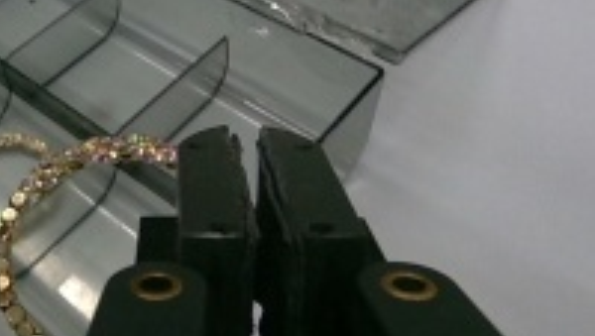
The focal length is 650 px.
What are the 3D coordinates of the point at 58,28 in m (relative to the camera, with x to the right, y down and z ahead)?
(-0.092, -0.054, 0.236)

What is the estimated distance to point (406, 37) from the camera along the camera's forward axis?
219 mm

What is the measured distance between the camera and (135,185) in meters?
0.219

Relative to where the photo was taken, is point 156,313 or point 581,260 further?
point 581,260

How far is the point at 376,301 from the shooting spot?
70 mm

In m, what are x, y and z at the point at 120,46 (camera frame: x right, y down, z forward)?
(-0.074, -0.051, 0.261)

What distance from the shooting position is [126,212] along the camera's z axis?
0.215 metres

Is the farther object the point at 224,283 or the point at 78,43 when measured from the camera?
the point at 78,43

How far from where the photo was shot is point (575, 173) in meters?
0.239

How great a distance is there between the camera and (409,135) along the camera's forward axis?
245 millimetres

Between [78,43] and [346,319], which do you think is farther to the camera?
[78,43]

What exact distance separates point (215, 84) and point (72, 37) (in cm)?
6.2

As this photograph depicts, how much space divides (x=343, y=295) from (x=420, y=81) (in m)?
0.194

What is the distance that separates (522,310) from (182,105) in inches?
5.03

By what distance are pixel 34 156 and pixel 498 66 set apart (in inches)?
7.16

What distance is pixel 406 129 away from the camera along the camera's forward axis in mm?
247

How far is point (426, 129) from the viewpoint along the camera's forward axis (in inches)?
9.73

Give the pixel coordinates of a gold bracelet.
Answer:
[7,215]
